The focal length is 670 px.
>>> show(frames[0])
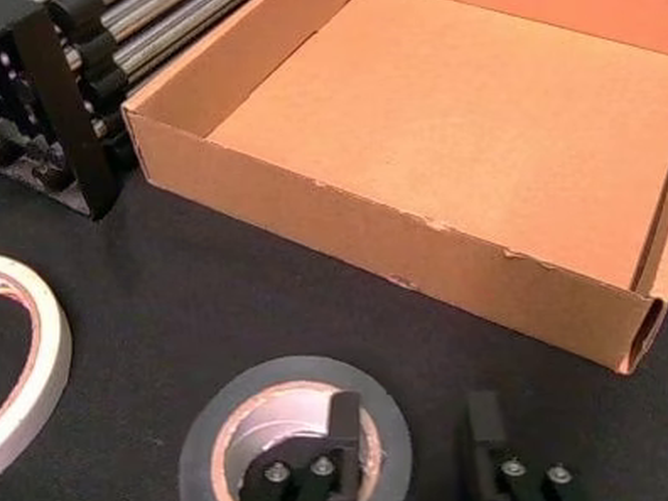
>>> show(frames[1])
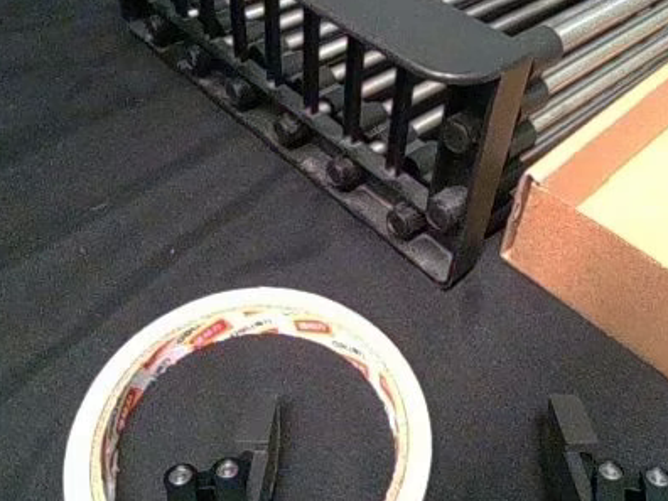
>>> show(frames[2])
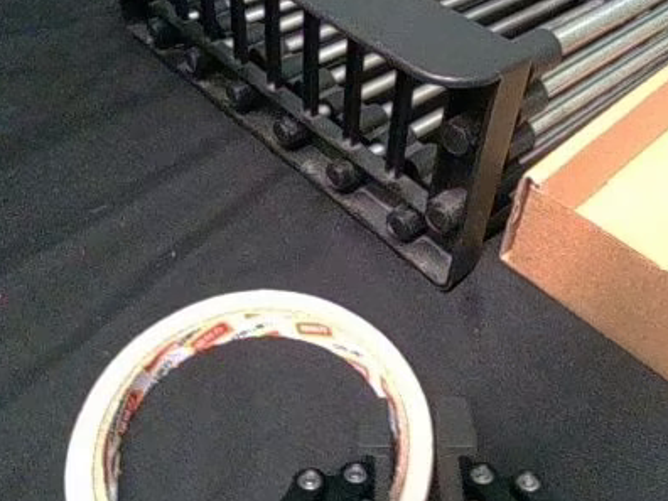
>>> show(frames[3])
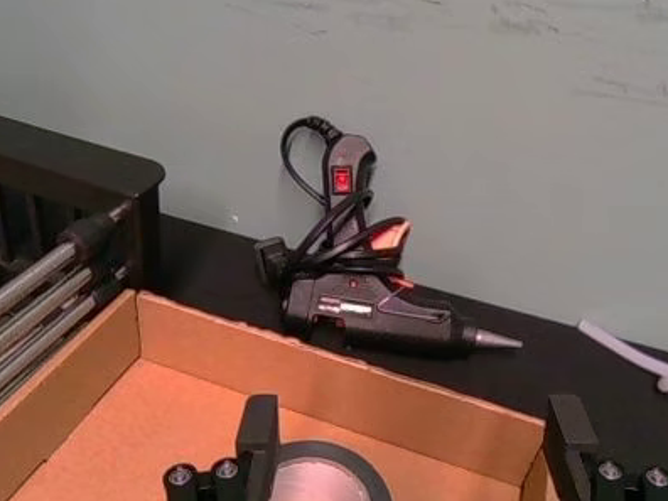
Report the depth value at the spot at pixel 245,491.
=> 6.1 inches
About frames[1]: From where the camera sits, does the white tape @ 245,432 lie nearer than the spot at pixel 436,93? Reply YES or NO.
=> YES
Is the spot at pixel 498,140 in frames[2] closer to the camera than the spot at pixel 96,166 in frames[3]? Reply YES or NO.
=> YES
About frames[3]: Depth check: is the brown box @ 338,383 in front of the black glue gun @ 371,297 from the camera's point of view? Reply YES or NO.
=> YES
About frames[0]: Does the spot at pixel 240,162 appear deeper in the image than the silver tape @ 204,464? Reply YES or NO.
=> YES
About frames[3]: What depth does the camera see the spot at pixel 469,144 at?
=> 13.4 inches
